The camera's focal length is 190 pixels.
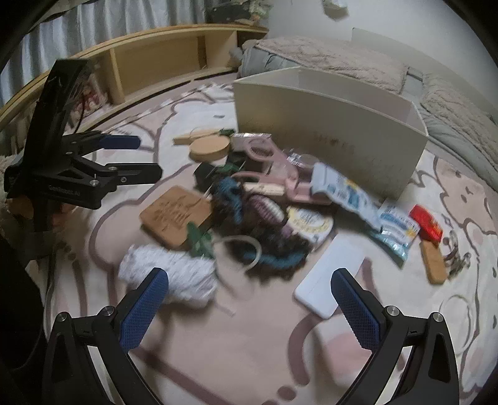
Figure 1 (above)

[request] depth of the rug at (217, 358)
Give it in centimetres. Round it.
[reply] 11
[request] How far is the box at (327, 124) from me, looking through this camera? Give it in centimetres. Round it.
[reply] 22
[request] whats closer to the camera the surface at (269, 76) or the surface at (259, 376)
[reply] surface at (259, 376)
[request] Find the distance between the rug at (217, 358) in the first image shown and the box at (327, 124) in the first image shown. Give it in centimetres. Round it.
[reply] 28
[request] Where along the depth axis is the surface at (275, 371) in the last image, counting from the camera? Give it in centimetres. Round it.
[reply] 10
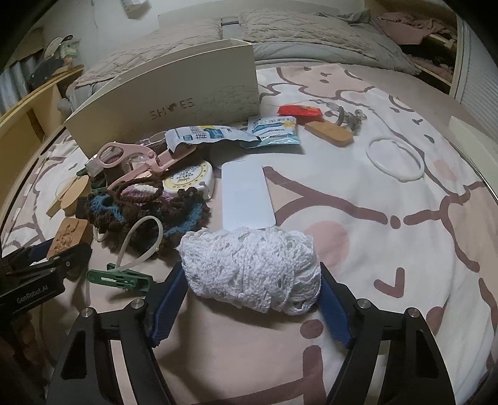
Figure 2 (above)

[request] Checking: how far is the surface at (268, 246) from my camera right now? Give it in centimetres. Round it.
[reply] 9
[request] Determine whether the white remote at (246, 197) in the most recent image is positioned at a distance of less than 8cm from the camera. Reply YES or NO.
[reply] NO
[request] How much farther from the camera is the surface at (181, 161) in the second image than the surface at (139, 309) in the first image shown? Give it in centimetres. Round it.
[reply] 11
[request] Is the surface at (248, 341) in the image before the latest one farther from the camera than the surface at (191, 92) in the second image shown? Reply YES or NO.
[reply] NO
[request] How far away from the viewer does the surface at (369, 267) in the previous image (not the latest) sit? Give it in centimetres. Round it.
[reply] 16
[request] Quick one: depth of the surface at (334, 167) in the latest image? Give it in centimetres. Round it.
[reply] 17
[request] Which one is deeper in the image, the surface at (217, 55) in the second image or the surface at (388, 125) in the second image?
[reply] surface at (388, 125) in the second image
